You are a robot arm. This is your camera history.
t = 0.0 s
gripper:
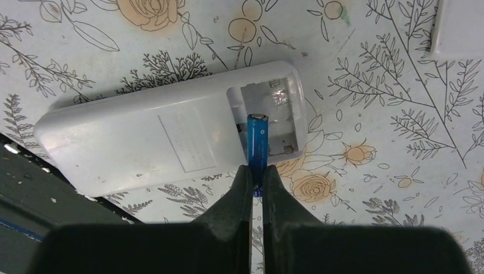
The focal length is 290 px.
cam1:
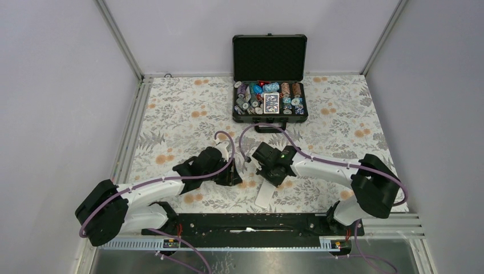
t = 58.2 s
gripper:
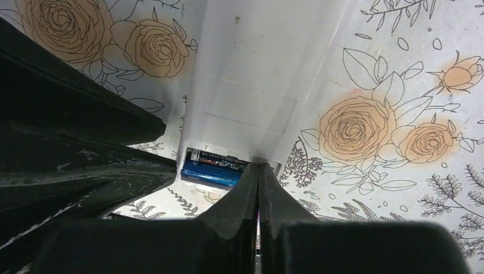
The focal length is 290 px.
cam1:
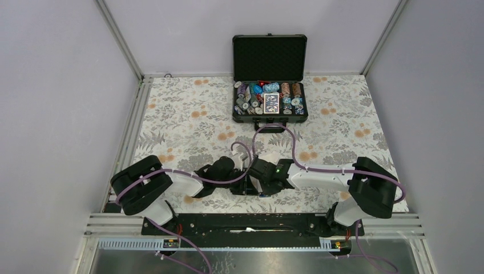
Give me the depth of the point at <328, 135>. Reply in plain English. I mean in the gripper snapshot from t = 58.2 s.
The depth of the point at <328, 135> is 0.152m.
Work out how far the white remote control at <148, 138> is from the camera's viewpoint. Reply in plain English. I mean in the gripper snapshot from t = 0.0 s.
Seen from the camera, the white remote control at <148, 138> lies at a depth of 0.146m.
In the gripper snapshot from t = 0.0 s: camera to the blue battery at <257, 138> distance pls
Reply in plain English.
The distance between the camera and the blue battery at <257, 138> comes out to 0.137m.
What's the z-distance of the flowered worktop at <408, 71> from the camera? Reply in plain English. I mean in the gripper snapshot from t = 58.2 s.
The range from the camera to the flowered worktop at <408, 71> is 0.131m.
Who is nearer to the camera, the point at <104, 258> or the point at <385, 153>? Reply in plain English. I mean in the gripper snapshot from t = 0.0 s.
Of the point at <104, 258> and the point at <385, 153>, the camera is closer to the point at <104, 258>.
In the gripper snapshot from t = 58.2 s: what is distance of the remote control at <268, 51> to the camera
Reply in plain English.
The camera depth at the remote control at <268, 51> is 0.120m.
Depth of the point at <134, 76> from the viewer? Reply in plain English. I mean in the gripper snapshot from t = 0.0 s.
The photo places the point at <134, 76> at a depth of 0.145m.
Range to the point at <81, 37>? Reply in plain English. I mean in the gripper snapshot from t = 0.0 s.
The point at <81, 37> appears at a camera distance of 0.134m.
